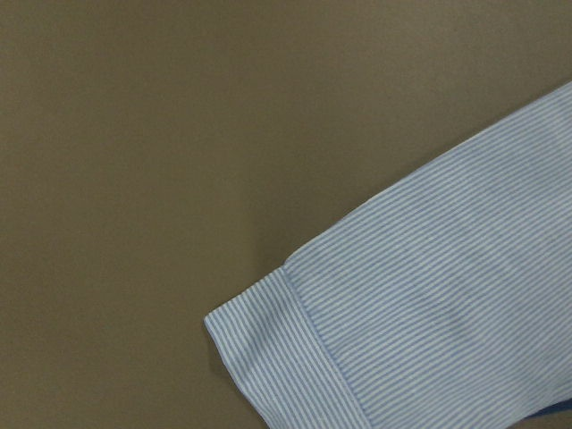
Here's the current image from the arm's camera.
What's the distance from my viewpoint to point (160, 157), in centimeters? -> About 19.4 centimeters.
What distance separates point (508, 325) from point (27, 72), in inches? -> About 10.1 inches.
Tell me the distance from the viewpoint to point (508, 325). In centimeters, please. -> About 20.2 centimeters.
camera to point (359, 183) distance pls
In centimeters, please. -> About 20.6 centimeters.
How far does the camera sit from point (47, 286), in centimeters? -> About 18.5 centimeters.
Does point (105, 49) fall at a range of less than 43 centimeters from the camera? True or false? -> True.
